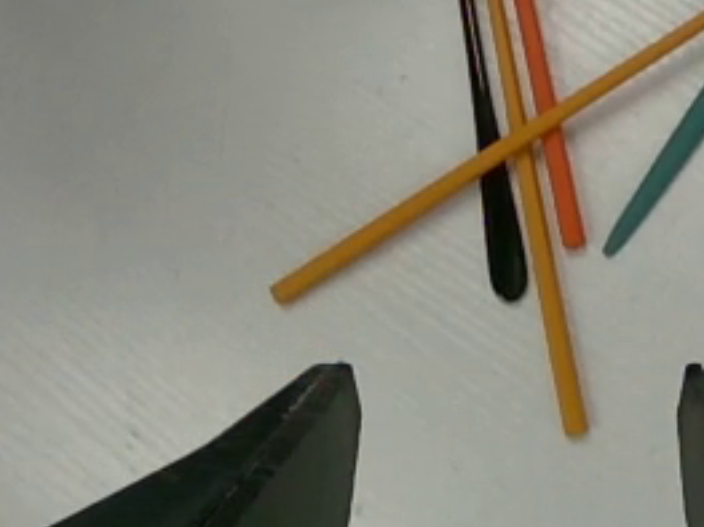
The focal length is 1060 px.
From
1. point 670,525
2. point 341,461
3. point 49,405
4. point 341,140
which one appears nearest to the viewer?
point 341,461

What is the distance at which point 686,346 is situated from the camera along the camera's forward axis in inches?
11.97

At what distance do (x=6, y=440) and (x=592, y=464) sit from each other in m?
0.20

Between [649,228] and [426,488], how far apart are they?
0.343ft

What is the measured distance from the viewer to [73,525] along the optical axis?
0.09 metres

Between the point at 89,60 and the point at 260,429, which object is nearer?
the point at 260,429

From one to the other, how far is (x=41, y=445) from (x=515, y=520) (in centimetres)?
16.1

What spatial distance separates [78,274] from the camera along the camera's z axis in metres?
0.37

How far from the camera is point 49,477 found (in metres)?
0.37

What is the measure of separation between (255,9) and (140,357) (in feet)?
0.40

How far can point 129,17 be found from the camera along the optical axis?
1.229 ft

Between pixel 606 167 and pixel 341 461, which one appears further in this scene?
pixel 606 167

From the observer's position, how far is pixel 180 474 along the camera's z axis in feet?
0.34

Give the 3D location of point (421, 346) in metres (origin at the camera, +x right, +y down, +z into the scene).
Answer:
(0.022, 0.026, 0.331)

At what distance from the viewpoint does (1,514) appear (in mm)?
373

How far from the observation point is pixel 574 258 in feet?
1.04

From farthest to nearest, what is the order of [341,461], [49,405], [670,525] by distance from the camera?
[49,405], [670,525], [341,461]

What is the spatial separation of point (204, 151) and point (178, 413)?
0.283 ft

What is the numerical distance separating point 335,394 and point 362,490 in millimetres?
203

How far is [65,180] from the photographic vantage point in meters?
0.38

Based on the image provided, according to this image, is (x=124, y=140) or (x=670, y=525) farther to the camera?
(x=124, y=140)

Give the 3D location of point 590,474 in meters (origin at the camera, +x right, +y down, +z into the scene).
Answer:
(0.071, 0.063, 0.310)

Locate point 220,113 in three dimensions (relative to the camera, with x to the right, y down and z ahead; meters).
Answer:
(-0.042, -0.050, 0.360)
